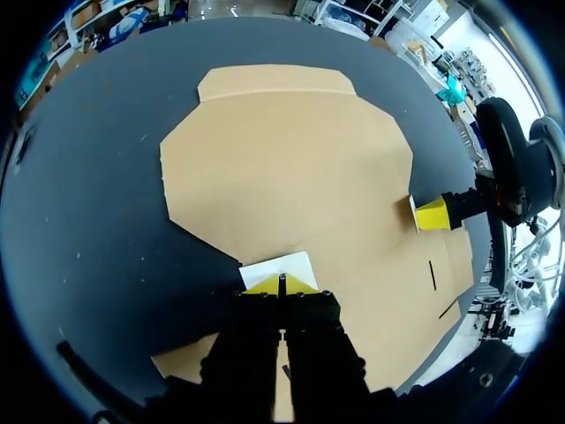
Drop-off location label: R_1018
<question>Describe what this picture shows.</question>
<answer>A fisheye view looks down on a dark table with flat brown cardboard on it, a black gripper with yellow and white tips at the bottom, another black device with a yellow tip at the right, and a cluttered workspace behind.</answer>
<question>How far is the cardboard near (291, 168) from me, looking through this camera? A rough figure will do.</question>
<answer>From the lens, the cardboard near (291, 168) is about 139 mm away.</answer>
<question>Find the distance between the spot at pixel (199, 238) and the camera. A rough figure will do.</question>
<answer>The spot at pixel (199, 238) appears at a camera distance of 109 mm.</answer>
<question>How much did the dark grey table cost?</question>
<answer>The photo can't show that.</answer>
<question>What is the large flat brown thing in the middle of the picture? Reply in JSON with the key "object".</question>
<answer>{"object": "cardboard"}</answer>
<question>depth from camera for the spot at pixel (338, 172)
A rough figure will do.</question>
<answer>The depth at the spot at pixel (338, 172) is 150 mm.</answer>
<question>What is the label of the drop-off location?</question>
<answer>R_1018</answer>
